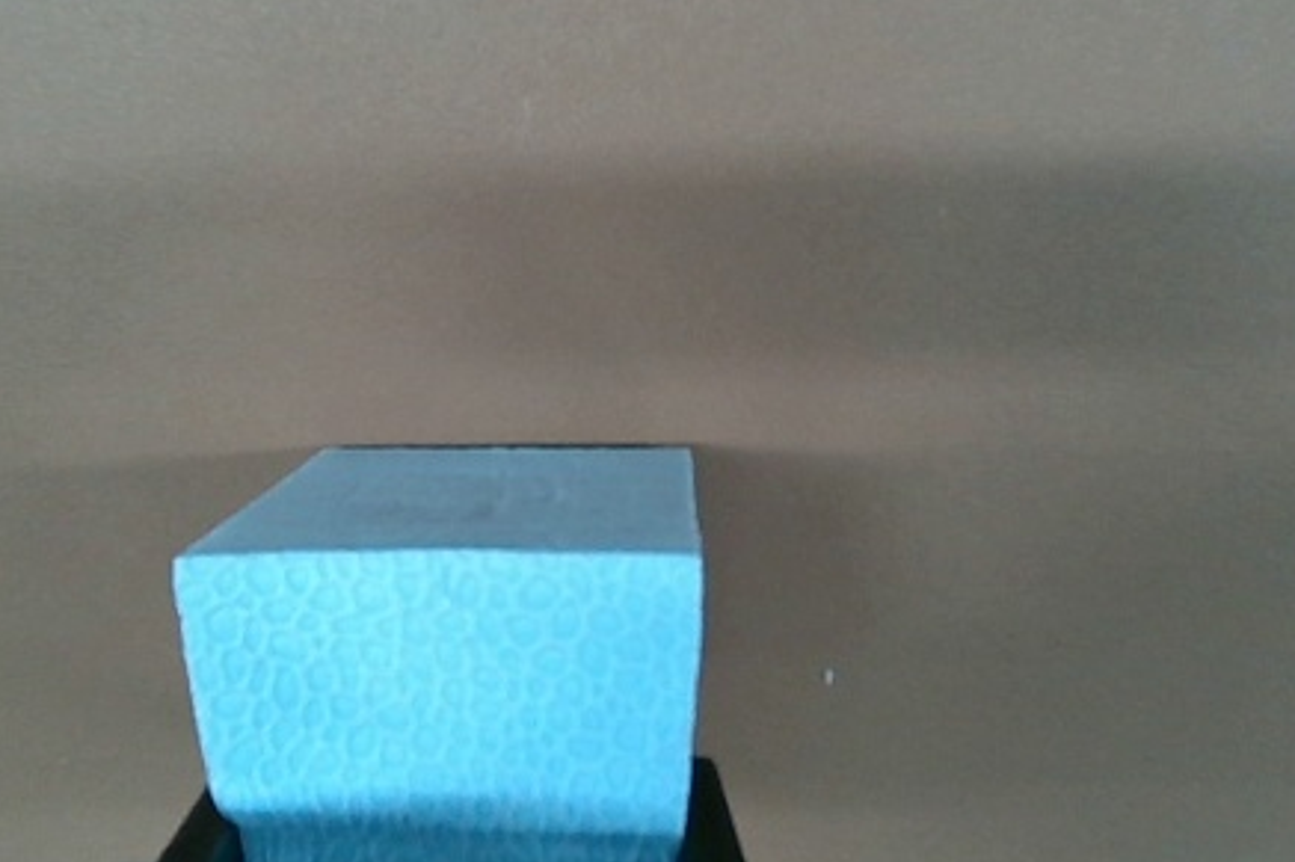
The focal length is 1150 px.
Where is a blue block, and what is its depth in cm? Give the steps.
Position in the image: (443, 644)
Edge pixels: (202, 749), (691, 749)
Apparent size = 691 - 202 = 489 px
Actual size ≈ 5.7 cm
Depth = focal length · actual size / apparent size = 1150 · 5.7 / 489 = 13.4 cm
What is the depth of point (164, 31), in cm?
17.1
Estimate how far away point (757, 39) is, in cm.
16.8
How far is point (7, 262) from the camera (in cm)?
18.3
